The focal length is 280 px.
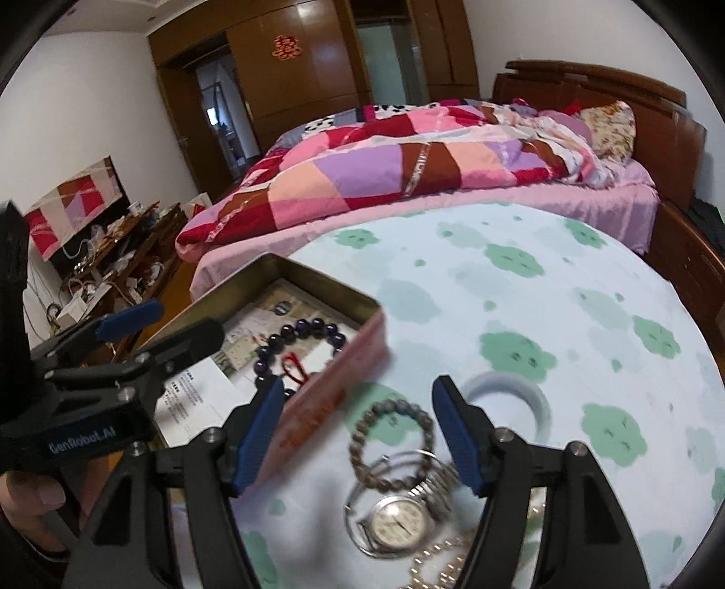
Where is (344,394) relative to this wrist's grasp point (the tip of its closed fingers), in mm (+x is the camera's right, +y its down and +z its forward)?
(-8, 23, 59)

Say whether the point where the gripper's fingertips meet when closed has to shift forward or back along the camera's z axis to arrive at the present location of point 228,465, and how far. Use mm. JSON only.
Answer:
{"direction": "back", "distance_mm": 64}

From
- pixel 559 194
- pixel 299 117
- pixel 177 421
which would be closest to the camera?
pixel 177 421

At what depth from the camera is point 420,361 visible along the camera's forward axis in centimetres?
20.7

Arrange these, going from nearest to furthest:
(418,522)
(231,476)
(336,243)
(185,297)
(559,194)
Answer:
(231,476), (418,522), (336,243), (559,194), (185,297)

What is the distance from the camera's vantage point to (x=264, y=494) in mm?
150

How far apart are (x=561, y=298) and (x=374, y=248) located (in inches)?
8.29

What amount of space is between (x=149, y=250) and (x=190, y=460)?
7.143ft

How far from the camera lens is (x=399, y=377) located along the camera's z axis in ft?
0.66

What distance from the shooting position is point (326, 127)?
4.742 feet

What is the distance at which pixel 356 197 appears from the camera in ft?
2.37

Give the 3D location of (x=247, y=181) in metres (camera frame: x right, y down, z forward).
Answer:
(-0.466, -0.563, 1.063)

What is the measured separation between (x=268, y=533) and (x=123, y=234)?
185.7 centimetres

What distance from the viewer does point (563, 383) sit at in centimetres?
15.7

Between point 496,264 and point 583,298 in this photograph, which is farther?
point 496,264

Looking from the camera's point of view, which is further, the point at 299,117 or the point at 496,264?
the point at 299,117

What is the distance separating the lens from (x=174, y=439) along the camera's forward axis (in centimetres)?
17.3

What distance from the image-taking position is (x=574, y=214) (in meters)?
0.65

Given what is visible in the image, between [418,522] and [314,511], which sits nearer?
[418,522]

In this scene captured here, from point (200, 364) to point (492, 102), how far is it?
2888mm

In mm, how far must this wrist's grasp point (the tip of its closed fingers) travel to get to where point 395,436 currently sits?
67

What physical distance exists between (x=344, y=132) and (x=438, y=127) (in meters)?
0.36

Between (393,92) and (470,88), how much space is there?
107.8 cm

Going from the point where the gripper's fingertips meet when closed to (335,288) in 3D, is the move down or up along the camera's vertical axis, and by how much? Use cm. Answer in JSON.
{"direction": "up", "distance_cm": 5.4}

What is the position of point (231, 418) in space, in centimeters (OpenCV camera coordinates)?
(-4.2, 3.7, 8.3)

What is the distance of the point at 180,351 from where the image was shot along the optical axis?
0.10 m

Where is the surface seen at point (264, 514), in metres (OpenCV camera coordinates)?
(-0.059, 0.135, 0.139)
